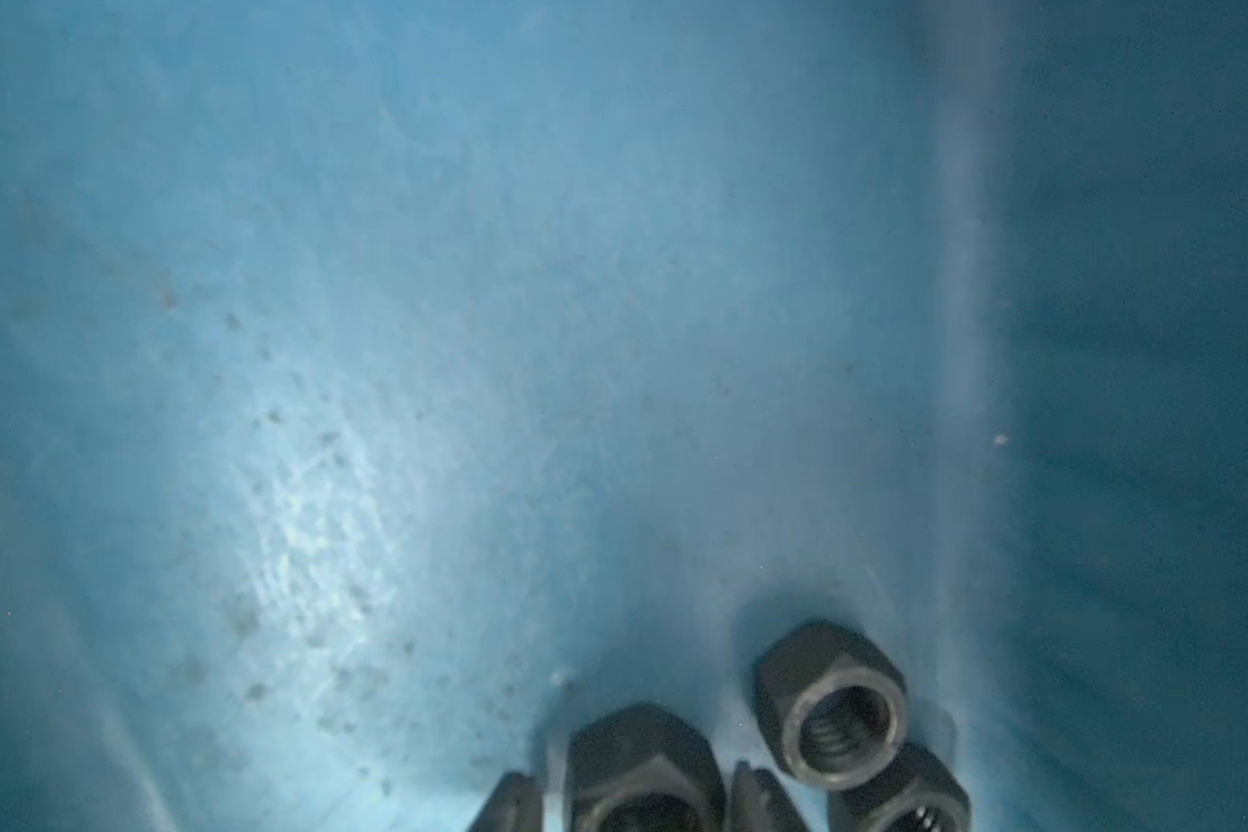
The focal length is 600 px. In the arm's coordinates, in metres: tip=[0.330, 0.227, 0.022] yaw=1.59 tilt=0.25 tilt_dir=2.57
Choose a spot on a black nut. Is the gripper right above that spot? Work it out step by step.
Black nut: pixel (642, 808)
Going straight down, the gripper lands at: (644, 784)
Offset right in the image ≈ 0.000 m
Offset up in the image ≈ -0.006 m
Image right, in the arm's axes = (cos(yaw), sin(yaw)) = (cos(1.59), sin(1.59)) = (-0.019, 1.000)
Image up, in the arm's axes = (-sin(yaw), cos(yaw)) = (-1.000, -0.019)
Move = offset right × image right + offset up × image up = 0.000 × (-0.019, 1.000) + (-0.006) × (-1.000, -0.019) = (0.006, 0.000) m
Target = tip + move = (0.330, 0.227) + (0.006, 0.000) = (0.336, 0.227) m
Length of the move = √(0.006² + 0.000²) = 0.006 m
Lined up (within 0.02 m)? 0.006 < 0.02, so yes
